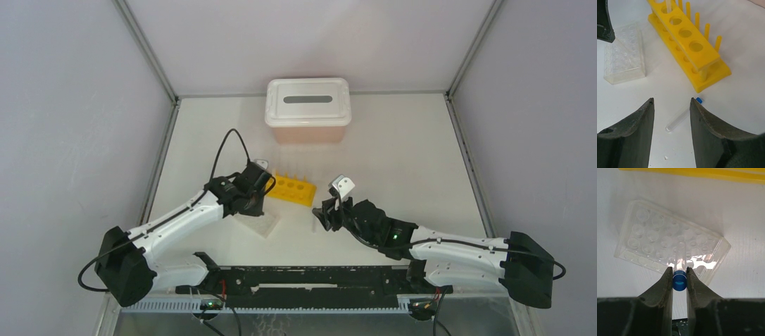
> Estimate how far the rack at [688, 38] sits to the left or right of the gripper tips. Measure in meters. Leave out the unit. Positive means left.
-0.025
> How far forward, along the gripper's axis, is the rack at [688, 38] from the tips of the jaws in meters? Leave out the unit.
0.122
